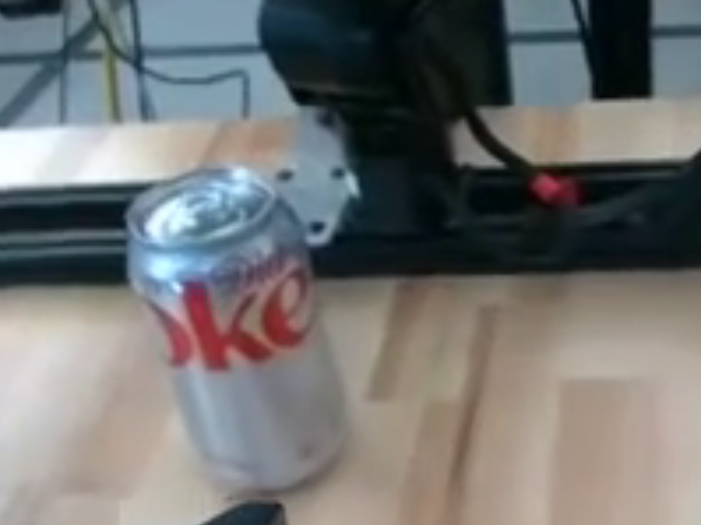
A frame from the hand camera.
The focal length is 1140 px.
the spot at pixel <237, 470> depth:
18.3 in
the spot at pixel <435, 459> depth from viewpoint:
18.5 in
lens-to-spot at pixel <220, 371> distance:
17.1 in
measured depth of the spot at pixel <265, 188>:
17.1 in
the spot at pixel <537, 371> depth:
19.9 in
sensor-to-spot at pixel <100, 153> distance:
29.7 in
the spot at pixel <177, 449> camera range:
20.0 in
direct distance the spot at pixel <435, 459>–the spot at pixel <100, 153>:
14.7 in
